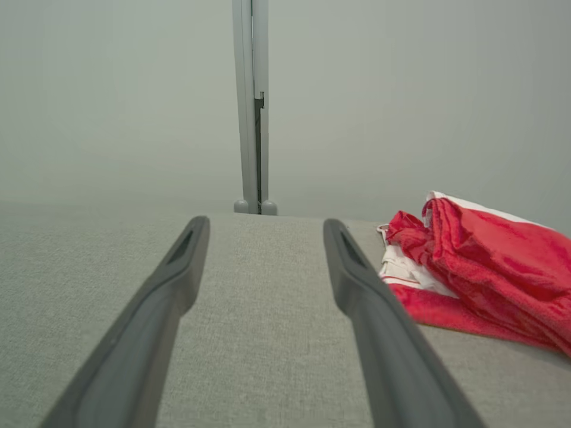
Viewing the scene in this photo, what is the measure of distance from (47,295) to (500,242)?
43.0 centimetres

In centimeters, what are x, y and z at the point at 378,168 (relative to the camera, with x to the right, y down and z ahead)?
(21.0, -10.4, 67.4)

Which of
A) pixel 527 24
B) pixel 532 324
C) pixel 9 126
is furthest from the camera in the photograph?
pixel 9 126

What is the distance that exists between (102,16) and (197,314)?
2.169 feet

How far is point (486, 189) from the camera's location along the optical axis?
669 millimetres

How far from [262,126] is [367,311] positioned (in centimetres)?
62.7

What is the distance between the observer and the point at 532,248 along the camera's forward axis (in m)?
0.299

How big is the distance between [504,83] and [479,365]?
22.25 inches

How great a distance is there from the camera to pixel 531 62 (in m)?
0.540

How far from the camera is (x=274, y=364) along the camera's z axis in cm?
22.0

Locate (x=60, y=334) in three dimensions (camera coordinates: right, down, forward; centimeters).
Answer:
(-18.9, 10.2, 23.1)

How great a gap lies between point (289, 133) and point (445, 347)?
1.700ft

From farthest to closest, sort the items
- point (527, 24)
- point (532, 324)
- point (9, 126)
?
point (9, 126), point (527, 24), point (532, 324)

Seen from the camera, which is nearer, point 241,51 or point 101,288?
point 101,288

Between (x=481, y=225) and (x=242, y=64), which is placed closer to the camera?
(x=481, y=225)

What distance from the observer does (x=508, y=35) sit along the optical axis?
0.523m

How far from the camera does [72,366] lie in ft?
0.683

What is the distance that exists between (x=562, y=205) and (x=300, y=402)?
31.07 inches

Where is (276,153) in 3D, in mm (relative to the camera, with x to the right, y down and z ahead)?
(-21, -142, 681)

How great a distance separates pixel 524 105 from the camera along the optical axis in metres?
0.578

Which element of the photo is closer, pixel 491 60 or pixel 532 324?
pixel 532 324

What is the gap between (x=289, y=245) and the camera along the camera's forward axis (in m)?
0.362

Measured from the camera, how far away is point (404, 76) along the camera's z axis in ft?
1.888
